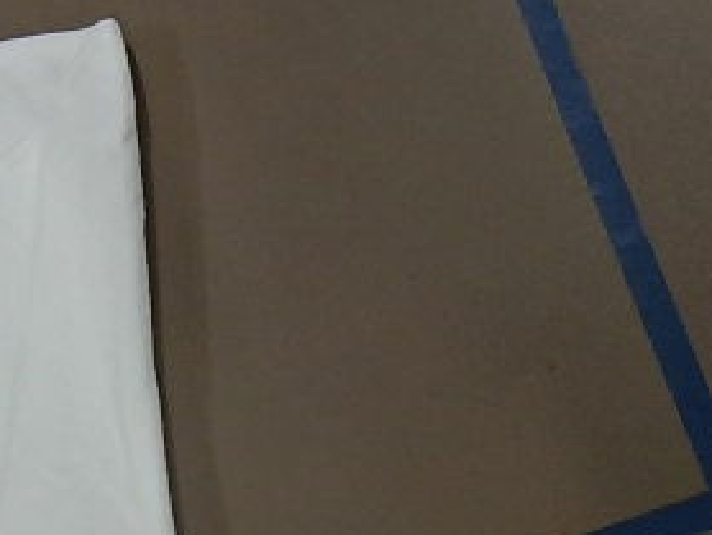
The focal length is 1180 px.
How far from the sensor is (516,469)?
1.101 feet

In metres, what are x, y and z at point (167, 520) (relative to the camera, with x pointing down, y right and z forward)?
(0.080, -0.059, 0.372)

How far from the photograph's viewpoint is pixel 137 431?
37.8cm

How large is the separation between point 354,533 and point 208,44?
6.57 inches

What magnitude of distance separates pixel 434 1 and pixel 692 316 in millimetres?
125

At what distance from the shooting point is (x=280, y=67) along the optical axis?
385mm

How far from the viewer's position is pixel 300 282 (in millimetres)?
371

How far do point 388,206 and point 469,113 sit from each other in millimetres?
37

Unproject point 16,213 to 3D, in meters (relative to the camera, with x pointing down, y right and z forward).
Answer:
(-0.018, -0.117, 0.413)

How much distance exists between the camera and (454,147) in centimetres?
35.8

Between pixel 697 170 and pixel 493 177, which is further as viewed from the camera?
pixel 493 177

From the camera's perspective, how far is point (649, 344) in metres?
0.327

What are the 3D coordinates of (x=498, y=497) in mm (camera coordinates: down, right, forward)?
(66, 41, 336)

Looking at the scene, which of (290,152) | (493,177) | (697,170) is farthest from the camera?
(290,152)

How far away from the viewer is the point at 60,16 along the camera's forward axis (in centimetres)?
42.2

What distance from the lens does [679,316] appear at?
32.4 cm

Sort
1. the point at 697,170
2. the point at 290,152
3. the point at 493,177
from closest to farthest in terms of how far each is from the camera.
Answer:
the point at 697,170 < the point at 493,177 < the point at 290,152

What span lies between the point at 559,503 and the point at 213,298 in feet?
0.423

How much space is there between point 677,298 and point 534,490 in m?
0.067

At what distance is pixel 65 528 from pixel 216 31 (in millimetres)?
171

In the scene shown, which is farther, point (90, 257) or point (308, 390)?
point (90, 257)

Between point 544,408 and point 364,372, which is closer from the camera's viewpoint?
point 544,408

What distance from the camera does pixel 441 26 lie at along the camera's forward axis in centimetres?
36.5
